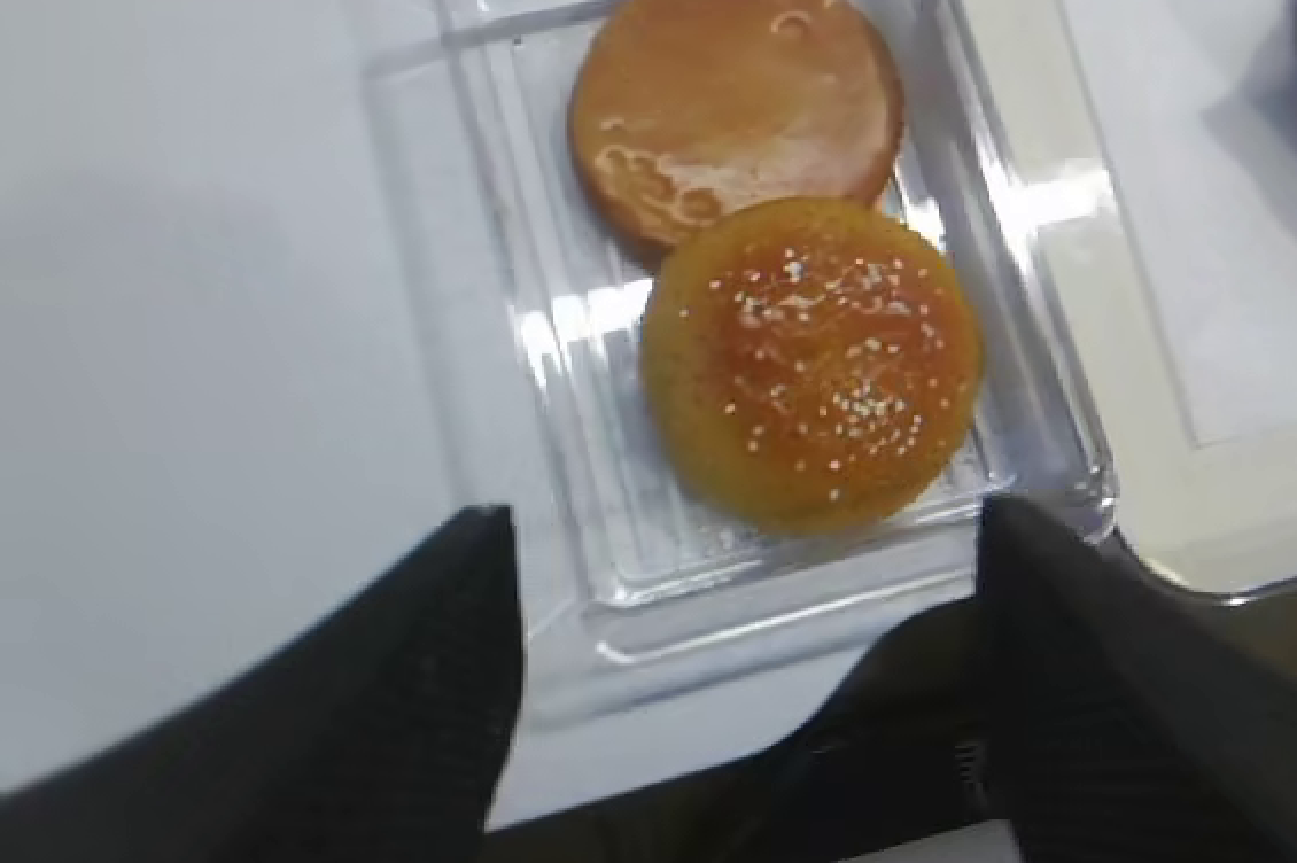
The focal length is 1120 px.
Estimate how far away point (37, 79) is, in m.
0.33
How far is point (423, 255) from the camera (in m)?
0.33
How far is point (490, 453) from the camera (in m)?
0.32
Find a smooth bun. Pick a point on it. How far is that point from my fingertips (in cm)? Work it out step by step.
Where the fingertips would meet: pixel (746, 621), depth ≈ 12.1 cm
Smooth bun: pixel (735, 102), depth ≈ 32.0 cm
Forward = object depth - fingertip depth = 32.0 - 12.1 = 19.9 cm
Right of the fingertips ≈ -0.1 cm
Down from the fingertips ≈ -10.2 cm
Total distance = √(forward² + right² + down²) = √(19.9² + (-0.1)² + (-10.2)²) = 22.4 cm
